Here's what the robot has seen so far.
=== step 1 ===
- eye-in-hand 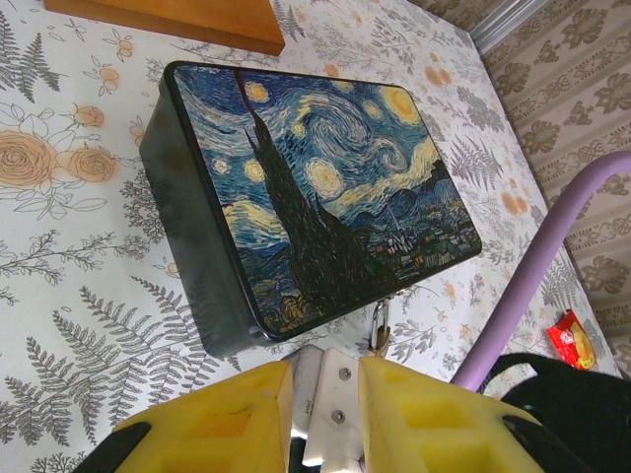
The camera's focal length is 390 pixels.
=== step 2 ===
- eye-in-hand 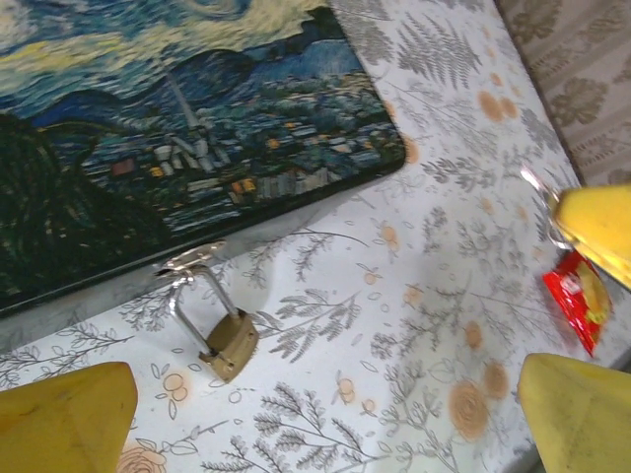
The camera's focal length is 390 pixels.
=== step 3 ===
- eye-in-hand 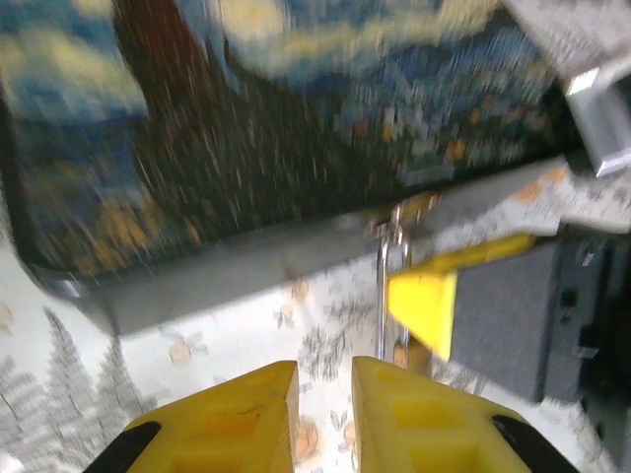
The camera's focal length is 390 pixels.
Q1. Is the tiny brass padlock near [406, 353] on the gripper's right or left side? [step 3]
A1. Should be right.

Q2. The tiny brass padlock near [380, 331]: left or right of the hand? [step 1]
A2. Right, I think.

